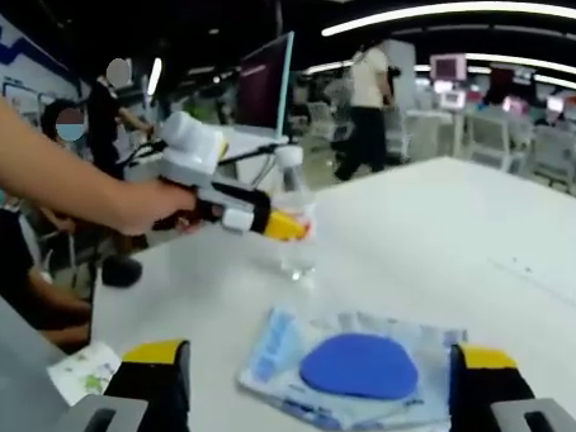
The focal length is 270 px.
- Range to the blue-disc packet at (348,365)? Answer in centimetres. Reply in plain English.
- Around 21.8 centimeters.
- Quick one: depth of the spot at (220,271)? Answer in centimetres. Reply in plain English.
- 40.5 centimeters from the camera.
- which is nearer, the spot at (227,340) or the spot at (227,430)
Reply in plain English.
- Pretty sure it's the spot at (227,430).
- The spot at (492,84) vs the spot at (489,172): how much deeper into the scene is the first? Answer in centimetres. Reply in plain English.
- About 145.5 centimeters.
